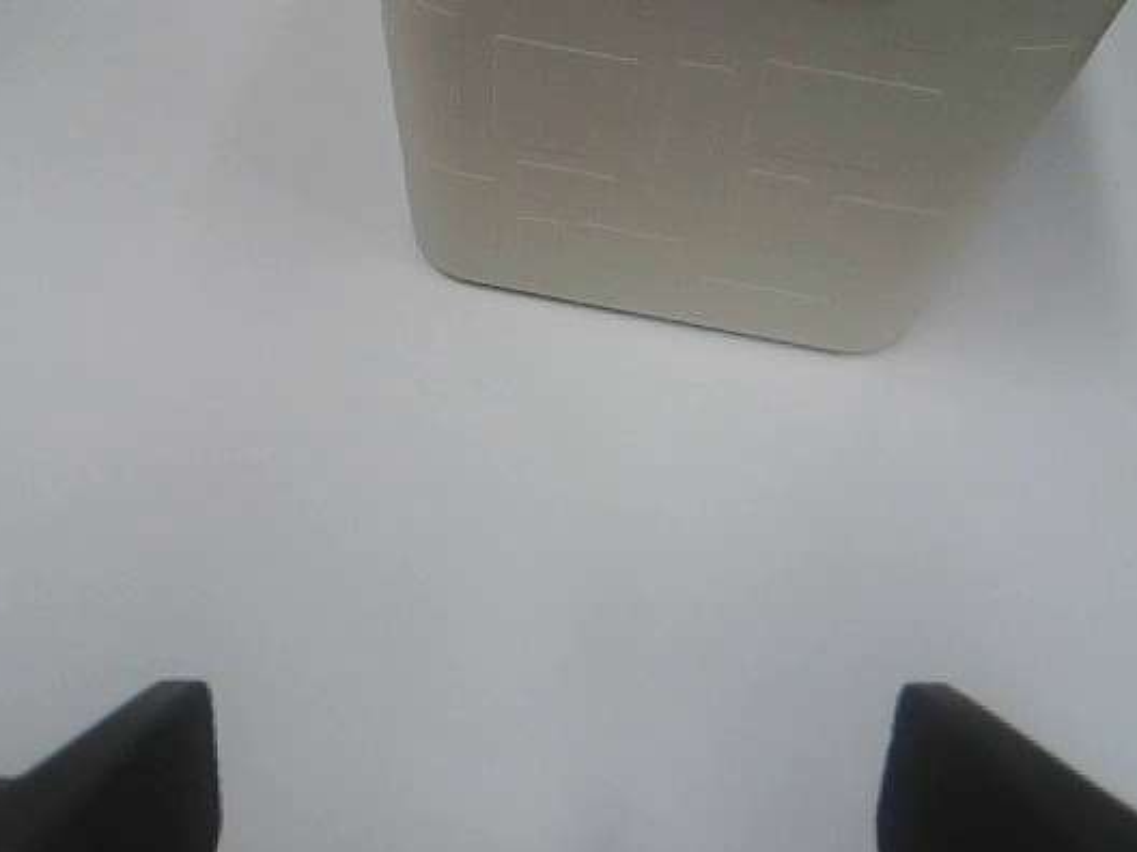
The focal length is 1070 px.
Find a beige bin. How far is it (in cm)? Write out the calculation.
Pixel: (722, 151)
Opposite edges: (405, 177), (1000, 177)
Span in the image = 1000 - 405 = 595 px
Actual span ≈ 17.9 cm
Depth = focal length · actual span / span in the image = 1070 · 17.9 / 595 = 32.2 cm
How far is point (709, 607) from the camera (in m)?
0.324
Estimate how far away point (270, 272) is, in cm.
39.3
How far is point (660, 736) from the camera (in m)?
0.298
